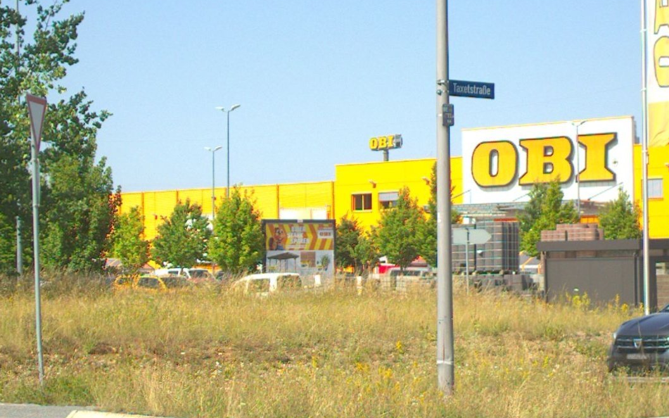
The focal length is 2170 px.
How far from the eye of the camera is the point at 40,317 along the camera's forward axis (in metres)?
30.4

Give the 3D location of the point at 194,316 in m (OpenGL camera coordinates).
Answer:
(-2.04, -1.57, -31.64)

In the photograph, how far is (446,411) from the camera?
17914 mm

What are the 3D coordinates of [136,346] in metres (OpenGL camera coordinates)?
(-2.74, -1.90, -30.02)

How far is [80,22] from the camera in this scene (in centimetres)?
4391

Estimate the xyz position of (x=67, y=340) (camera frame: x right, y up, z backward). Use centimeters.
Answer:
(-368, -180, -2993)

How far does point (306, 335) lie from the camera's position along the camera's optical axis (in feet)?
104

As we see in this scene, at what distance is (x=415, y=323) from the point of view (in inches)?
1306

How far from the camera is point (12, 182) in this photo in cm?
4349

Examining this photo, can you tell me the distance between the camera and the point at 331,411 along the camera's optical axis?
59.7 feet

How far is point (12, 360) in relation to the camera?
29.1 meters

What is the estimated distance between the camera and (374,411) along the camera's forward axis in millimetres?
17995
